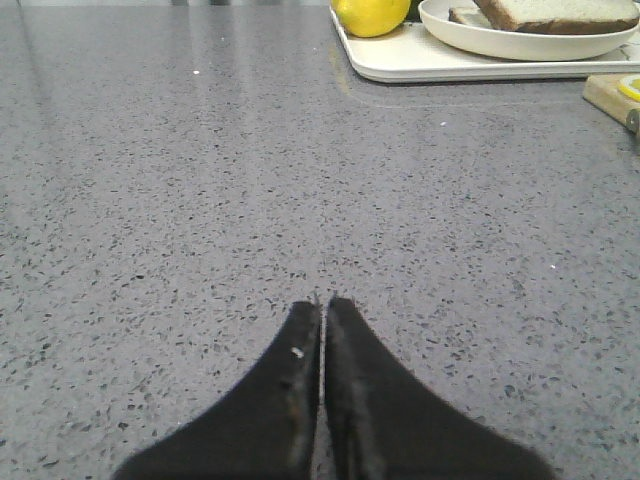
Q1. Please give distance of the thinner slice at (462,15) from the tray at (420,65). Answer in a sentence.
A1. The real-world distance between the thinner slice at (462,15) and the tray at (420,65) is approximately 105 millimeters.

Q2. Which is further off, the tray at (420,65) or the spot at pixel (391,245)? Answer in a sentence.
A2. Of the tray at (420,65) and the spot at pixel (391,245), the more distant from the viewpoint is the tray at (420,65).

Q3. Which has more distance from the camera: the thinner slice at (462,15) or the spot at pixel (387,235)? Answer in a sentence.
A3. Of the spot at pixel (387,235) and the thinner slice at (462,15), the one sitting further away is the thinner slice at (462,15).

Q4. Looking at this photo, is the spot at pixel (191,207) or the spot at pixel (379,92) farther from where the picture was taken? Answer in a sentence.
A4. Between the spot at pixel (191,207) and the spot at pixel (379,92), the greater distance from the camera belongs to the spot at pixel (379,92).

